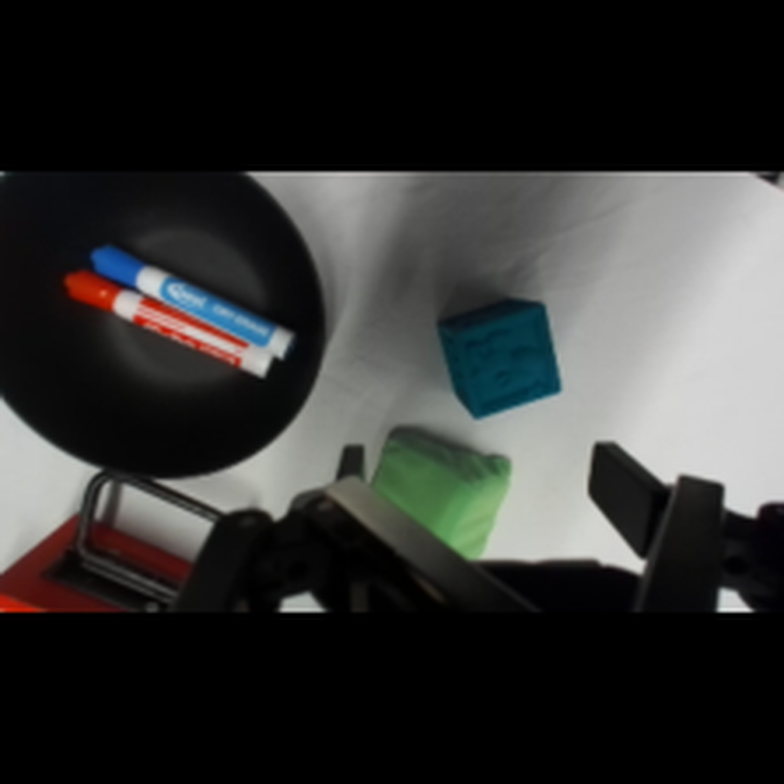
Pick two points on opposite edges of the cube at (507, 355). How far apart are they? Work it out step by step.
True size: about 5.9 cm
Endpoints: (453, 373), (550, 341)
Size in the image = sqrt((550 - 453)^2 + (373 - 341)^2) = 102 px
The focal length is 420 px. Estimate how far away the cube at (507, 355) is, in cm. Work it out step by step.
Depth = focal length * true size / size in the image = 420 * 5.9 / 102 = 24.3 cm
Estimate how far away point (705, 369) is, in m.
0.314
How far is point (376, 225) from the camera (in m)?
0.270
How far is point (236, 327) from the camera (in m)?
0.253
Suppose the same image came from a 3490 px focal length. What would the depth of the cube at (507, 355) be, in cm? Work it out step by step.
Depth = focal length * true size / size in the image = 3490 * 5.9 / 102 = 201.9 cm
